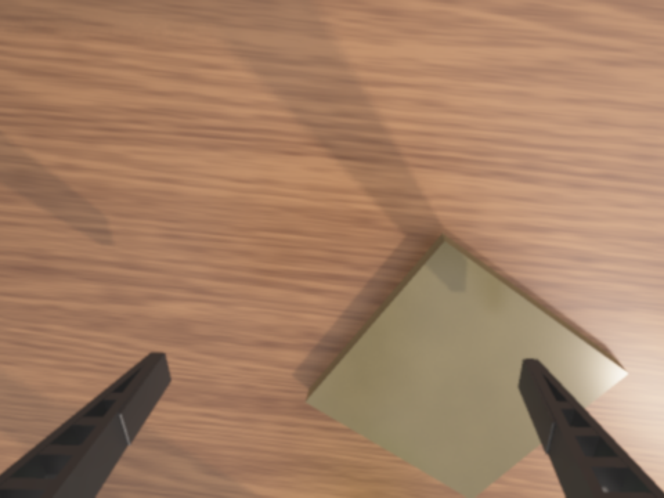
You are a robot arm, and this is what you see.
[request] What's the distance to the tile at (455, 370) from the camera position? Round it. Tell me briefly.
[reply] Close to 15 centimetres.
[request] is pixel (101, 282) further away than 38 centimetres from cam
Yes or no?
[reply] No.
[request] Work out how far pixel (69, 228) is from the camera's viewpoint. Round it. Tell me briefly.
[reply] The depth is 16 centimetres.
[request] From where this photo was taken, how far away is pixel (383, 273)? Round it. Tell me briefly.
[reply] That's 15 centimetres.
